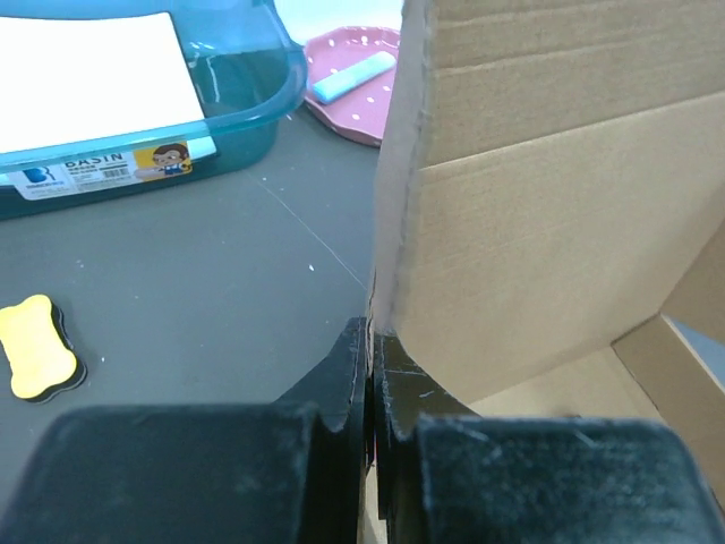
Prompt: whats closer to the camera the spot at (253, 211) or the spot at (273, 510)
Options: the spot at (273, 510) | the spot at (253, 211)
Response: the spot at (273, 510)

Prompt: whats closer to the camera the spot at (238, 299) or the spot at (600, 18)
Options: the spot at (238, 299) | the spot at (600, 18)
Response: the spot at (600, 18)

Prompt: whats closer to the camera the spot at (41, 223) or the spot at (470, 110)
Options: the spot at (470, 110) | the spot at (41, 223)
Response: the spot at (470, 110)

